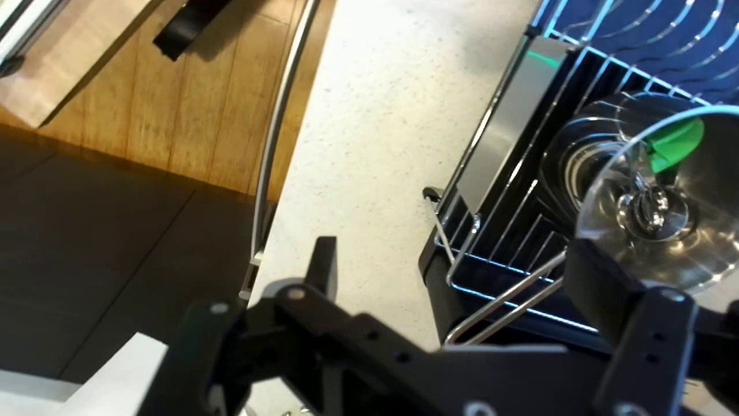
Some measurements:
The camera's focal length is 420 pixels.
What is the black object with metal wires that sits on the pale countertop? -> It is a dish drying rack.
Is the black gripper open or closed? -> The gripper is open, with its two fingers spread far apart.
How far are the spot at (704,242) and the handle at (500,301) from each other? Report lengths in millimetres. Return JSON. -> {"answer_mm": 198}
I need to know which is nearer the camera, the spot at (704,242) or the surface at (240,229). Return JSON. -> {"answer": "spot at (704,242)"}
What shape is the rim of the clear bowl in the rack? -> The rim of the clear bowl is round.
